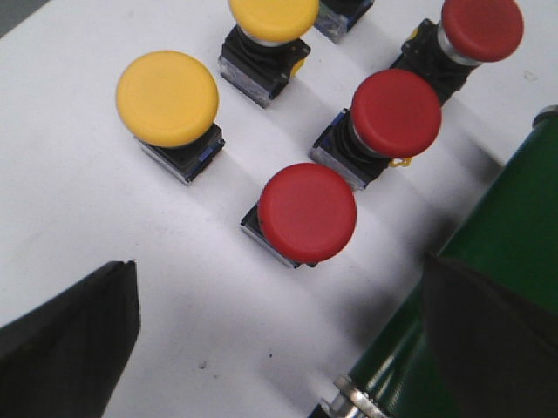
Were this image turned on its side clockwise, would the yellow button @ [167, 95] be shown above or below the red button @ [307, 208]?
above
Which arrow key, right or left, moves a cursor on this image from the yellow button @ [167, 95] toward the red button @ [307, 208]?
right
